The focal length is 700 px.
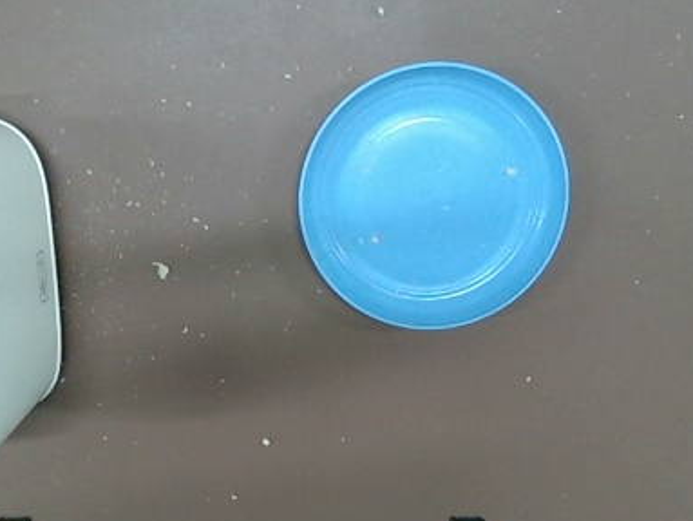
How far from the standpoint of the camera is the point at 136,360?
556 mm

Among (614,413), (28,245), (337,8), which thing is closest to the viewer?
(28,245)

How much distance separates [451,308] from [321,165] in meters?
0.150

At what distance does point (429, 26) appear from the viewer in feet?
1.703

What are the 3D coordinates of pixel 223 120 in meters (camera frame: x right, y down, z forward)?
(-0.093, -0.105, 0.520)

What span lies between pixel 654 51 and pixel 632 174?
9.1 cm

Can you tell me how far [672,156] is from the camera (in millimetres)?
557

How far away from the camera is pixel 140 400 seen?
0.563 metres

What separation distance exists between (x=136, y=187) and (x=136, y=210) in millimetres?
18

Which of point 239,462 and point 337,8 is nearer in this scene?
point 337,8

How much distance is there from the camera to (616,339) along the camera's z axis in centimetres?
58.7

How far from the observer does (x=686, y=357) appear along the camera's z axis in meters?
0.596

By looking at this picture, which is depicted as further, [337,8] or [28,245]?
[337,8]

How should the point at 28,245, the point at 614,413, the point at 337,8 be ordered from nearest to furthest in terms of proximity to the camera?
the point at 28,245
the point at 337,8
the point at 614,413

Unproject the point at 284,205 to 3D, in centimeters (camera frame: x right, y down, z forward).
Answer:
(-4.8, -4.2, 53.9)

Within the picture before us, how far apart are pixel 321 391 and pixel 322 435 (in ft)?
0.128

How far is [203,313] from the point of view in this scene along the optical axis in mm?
552

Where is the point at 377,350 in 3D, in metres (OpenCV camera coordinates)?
(0.024, 0.072, 0.571)

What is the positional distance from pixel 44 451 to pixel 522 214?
0.432 m

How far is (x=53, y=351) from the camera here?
20.40 inches

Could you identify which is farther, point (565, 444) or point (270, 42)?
point (565, 444)

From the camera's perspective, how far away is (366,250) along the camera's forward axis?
54.5 centimetres

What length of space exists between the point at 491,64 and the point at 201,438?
0.374 metres
